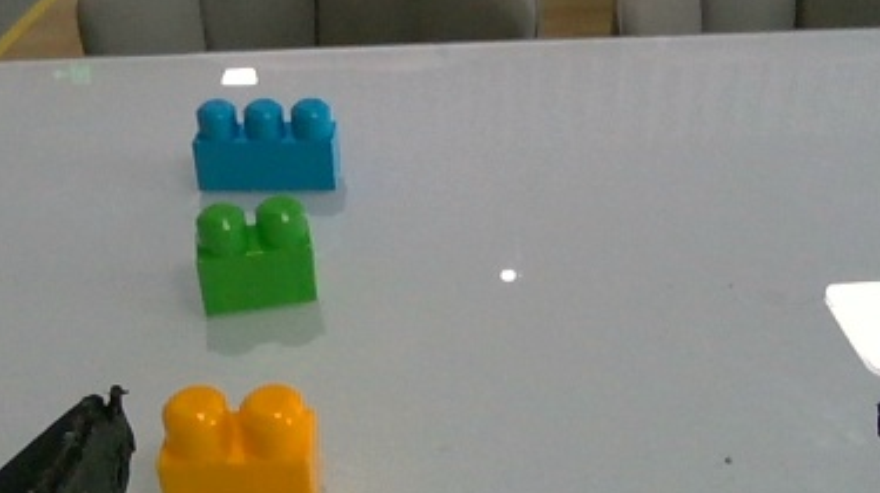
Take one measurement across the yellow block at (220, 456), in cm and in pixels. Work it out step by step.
Real size ≈ 6.5 cm
Edge pixels: (158, 456), (317, 456)
Size in the image = 317 - 158 = 159 px
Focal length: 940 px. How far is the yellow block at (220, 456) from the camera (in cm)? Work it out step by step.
Depth = focal length · real size / size in the image = 940 · 6.5 / 159 = 38.4 cm
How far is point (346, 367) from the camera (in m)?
0.488
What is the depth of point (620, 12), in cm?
92.9
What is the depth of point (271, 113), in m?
0.616
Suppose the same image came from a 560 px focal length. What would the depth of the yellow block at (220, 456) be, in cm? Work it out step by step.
Depth = focal length · real size / size in the image = 560 · 6.5 / 159 = 22.9 cm
